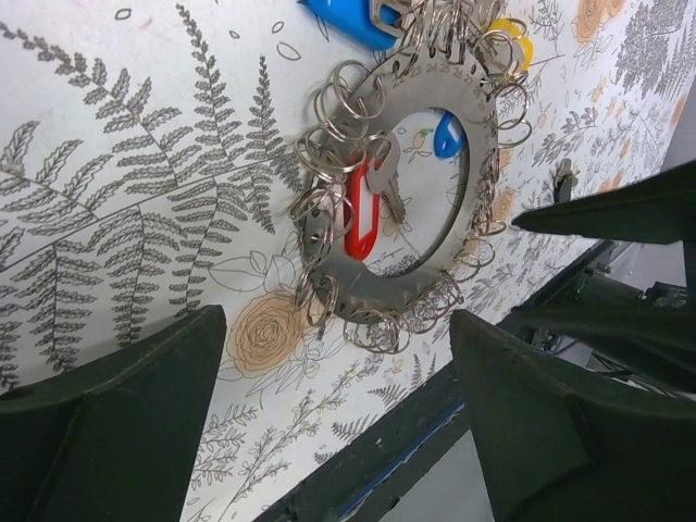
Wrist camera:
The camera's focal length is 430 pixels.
(1) As pictured, are the gripper fingers to the left or the right of the yellow tag?
Solution: Left
(2) Should the gripper translate right or left in the image frame to decrease separation from the blue key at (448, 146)?
Solution: Right
(3) To get to the yellow tag, what vertical direction in the photo does the blue key need to move in?
Solution: Up
